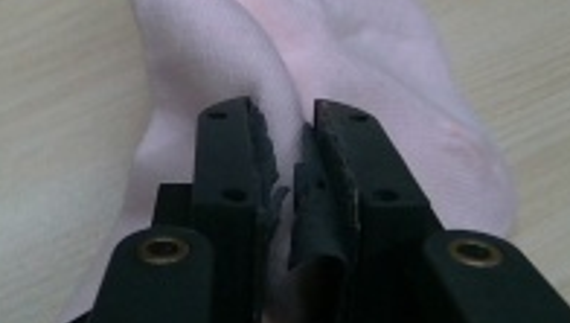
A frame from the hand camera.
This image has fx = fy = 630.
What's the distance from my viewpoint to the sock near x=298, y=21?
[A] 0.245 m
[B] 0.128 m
B

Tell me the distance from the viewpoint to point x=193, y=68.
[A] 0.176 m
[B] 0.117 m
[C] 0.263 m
B

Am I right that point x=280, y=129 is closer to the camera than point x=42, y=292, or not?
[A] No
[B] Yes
B

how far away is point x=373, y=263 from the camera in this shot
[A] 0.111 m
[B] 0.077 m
B

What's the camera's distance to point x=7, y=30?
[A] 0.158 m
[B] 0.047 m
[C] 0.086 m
A

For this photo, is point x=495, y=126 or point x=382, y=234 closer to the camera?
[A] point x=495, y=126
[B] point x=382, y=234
B

